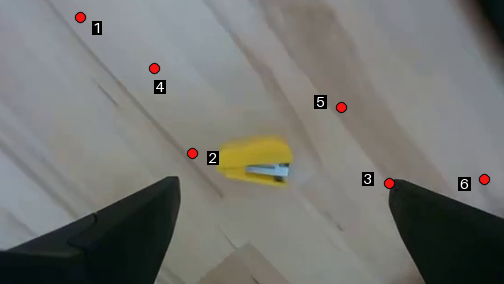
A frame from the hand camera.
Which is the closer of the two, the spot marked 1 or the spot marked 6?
the spot marked 1
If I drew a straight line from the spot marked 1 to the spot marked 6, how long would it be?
24.3 cm
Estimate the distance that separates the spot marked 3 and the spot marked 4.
14.6 cm
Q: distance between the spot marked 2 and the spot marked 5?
8.5 cm
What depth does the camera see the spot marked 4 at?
15.0 cm
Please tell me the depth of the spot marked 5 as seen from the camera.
16.1 cm
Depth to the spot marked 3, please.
17.2 cm
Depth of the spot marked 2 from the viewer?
16.1 cm
